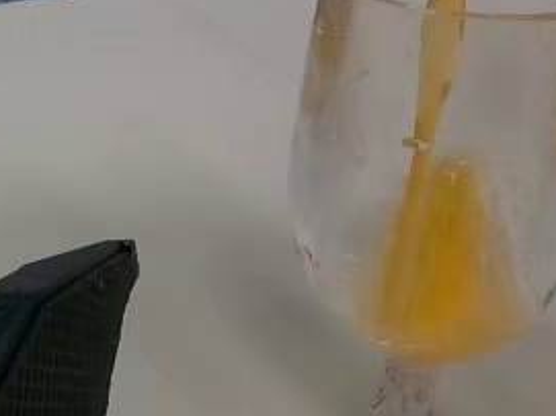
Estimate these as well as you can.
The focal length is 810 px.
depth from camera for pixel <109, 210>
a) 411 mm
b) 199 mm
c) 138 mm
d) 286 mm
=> a
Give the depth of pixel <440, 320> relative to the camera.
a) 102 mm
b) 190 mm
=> b
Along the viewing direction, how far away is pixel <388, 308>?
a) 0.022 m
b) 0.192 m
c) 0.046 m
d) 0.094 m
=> b
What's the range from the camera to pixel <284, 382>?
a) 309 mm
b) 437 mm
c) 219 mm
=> a
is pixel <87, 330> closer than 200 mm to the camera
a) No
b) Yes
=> b
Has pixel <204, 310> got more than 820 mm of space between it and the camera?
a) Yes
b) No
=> b
